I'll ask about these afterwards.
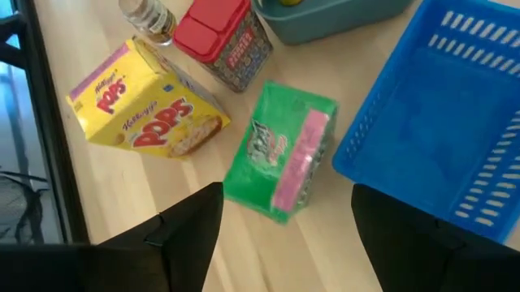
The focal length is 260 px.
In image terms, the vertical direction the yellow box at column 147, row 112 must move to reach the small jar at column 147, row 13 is up.
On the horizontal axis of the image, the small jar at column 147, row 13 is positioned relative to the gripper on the left.
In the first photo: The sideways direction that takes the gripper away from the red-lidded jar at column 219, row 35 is right.
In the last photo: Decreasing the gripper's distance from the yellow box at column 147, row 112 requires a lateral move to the left.
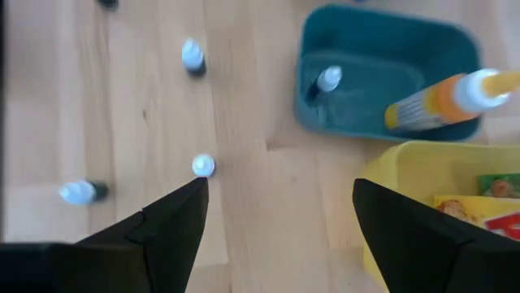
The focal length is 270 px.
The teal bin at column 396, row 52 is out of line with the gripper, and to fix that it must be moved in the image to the left.
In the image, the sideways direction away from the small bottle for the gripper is left.
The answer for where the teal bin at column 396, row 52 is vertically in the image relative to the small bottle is up.
